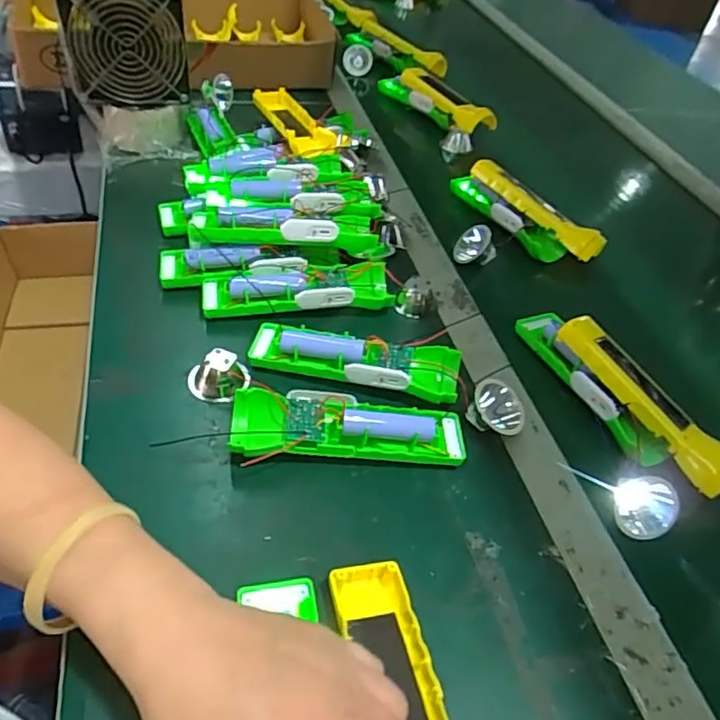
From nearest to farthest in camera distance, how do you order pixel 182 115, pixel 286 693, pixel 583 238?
pixel 286 693
pixel 583 238
pixel 182 115

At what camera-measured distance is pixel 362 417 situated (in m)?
0.41

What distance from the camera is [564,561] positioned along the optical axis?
1.261 ft

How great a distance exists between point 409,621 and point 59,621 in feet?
0.59

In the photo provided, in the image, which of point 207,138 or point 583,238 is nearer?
point 583,238

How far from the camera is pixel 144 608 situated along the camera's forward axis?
0.801ft

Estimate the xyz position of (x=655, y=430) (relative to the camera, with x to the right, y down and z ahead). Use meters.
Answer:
(0.222, 0.053, 0.446)

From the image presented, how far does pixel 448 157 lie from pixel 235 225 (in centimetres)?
42.4

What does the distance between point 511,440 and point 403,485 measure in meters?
0.09

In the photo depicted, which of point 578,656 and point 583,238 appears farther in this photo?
point 583,238

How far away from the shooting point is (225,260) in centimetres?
52.4

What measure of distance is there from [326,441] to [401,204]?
1.146ft

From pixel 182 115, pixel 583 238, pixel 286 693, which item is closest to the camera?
pixel 286 693

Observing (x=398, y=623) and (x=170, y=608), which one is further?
(x=398, y=623)

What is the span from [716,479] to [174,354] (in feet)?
1.36

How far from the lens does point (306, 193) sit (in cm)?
55.4

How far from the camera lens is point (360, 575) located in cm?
35.6

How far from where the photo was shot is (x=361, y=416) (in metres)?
0.41

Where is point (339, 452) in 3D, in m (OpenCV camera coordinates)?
(-0.014, 0.064, 0.407)

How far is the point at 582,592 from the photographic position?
37.2 centimetres

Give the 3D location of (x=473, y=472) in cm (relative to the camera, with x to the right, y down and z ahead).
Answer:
(8.2, 8.1, 42.9)

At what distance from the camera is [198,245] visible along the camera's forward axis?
0.52m

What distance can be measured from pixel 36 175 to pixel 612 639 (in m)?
1.03
